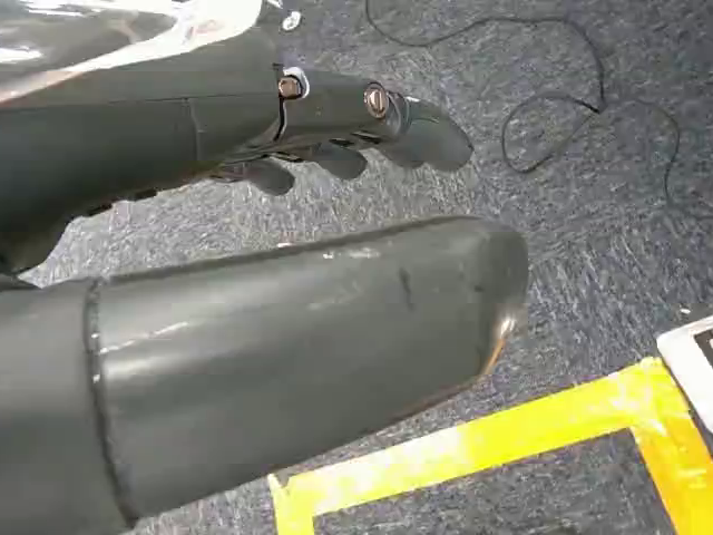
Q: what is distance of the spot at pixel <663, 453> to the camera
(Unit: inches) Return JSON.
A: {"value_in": 20.0}
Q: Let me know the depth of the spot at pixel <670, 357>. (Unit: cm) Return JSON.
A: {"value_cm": 53.5}
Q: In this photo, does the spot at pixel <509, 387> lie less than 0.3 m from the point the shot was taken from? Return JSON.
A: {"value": false}
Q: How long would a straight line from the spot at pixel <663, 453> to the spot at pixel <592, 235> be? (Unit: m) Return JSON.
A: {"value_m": 0.265}
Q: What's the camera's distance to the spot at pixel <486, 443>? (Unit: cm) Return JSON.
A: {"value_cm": 58.2}
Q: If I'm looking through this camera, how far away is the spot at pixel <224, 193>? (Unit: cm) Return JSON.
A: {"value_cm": 94.6}
